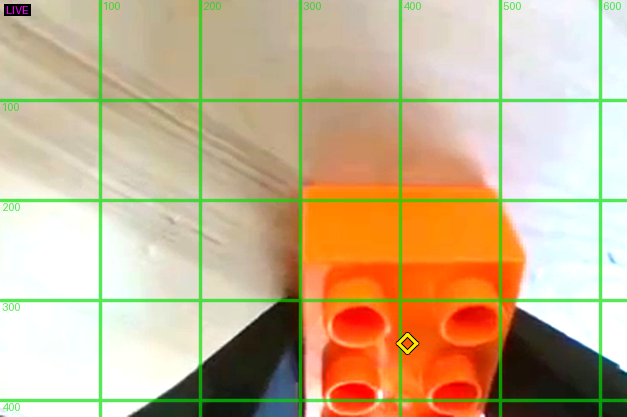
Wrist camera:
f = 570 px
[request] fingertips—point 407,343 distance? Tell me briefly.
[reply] Roughly 2.4 cm.
